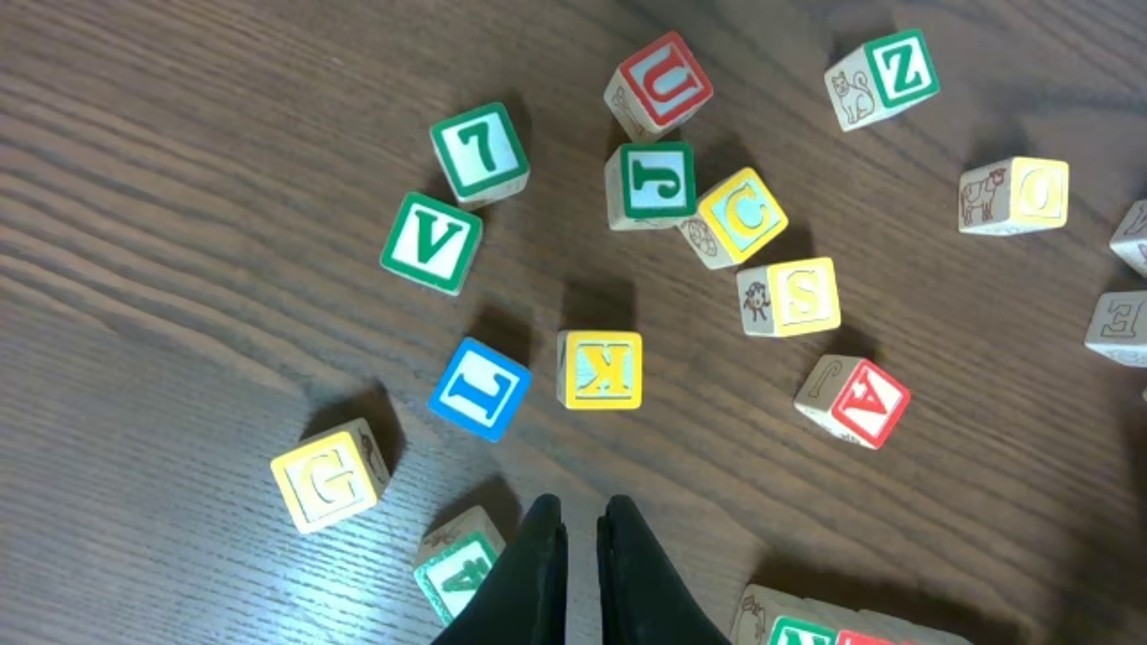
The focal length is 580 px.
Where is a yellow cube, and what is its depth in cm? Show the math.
Location: (599, 355)
Endpoints: (558, 370), (642, 370)
Size in the image = 642 - 558 = 84 px
True size ≈ 3.3 cm
Distance = focal length * true size / size in the image = 580 * 3.3 / 84 = 22.8 cm
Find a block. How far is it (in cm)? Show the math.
Location: (658, 90)
Endpoints: (615, 117), (696, 64)
Size in the image = sqrt((696 - 615)^2 + (117 - 64)^2) = 97 px
True size ≈ 3.9 cm
Distance = focal length * true size / size in the image = 580 * 3.9 / 97 = 23.3 cm
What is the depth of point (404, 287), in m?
0.244
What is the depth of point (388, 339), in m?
0.243
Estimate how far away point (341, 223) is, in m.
0.240
